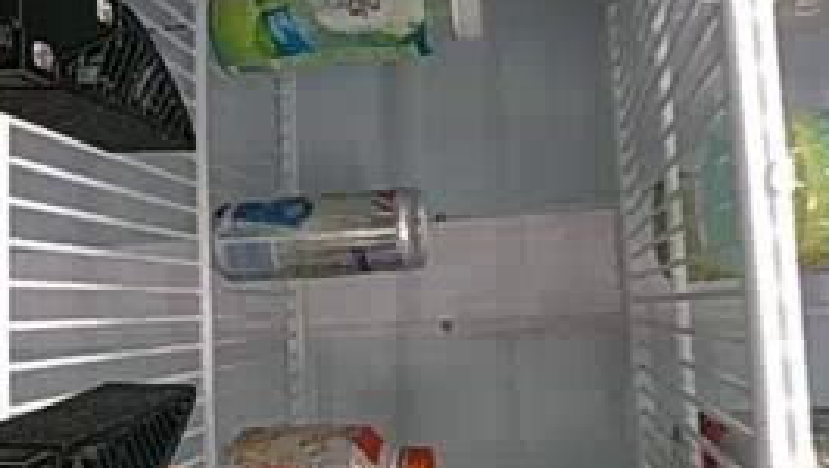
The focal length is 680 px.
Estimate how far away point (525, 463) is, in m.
0.550
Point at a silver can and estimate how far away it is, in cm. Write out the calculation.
Position in the image: (322, 235)
Edge pixels: (215, 243), (426, 229)
Span in the image = √((426 - 215)² + (243 - 229)²) = 211 px
Physical span ≈ 13.4 cm
Distance from the camera = focal length × physical span / span in the image = 680 × 13.4 / 211 = 43.2 cm
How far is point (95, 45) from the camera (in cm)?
14.0
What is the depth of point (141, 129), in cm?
16.1
